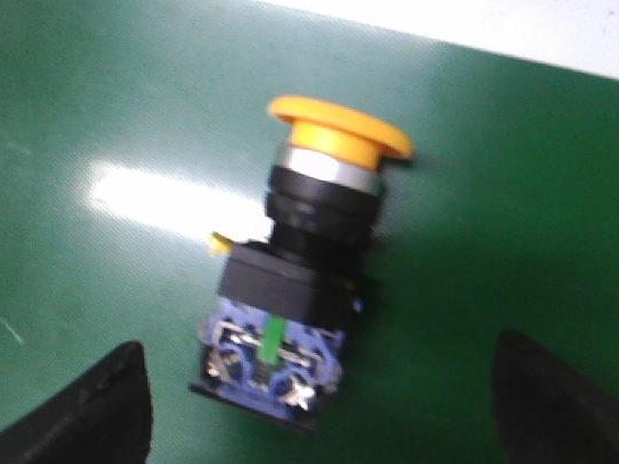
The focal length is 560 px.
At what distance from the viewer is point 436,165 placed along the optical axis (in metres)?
0.164

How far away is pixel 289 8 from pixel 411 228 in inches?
3.04

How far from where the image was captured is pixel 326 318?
13.0 cm

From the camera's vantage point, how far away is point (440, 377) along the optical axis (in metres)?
0.161

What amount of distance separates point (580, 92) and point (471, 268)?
59 mm

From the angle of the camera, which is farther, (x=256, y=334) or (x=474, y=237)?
(x=474, y=237)

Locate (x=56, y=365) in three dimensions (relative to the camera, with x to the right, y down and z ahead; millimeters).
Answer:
(-77, 41, 173)

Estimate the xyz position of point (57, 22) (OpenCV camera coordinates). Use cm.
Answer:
(-8.0, -6.7, 18.0)

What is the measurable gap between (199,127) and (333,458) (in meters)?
0.107

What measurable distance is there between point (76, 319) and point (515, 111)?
0.477 feet

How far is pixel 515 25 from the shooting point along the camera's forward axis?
227 millimetres

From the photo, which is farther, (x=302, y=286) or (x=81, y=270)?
(x=81, y=270)

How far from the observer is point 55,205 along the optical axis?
177 millimetres

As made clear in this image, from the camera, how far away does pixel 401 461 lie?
0.527 ft

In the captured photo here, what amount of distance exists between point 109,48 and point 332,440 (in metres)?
0.138

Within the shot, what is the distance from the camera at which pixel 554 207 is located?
6.30 inches

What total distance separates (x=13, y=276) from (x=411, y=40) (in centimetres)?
14.2

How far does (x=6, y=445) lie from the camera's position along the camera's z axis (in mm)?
78

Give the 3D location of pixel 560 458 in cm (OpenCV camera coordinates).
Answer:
(3.9, 3.5, 8.7)

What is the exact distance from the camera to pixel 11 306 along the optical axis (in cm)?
17.6

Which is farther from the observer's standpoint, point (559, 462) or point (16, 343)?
point (16, 343)

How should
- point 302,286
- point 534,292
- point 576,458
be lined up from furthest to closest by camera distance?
point 534,292 → point 302,286 → point 576,458

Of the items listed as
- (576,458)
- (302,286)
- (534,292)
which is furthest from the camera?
(534,292)
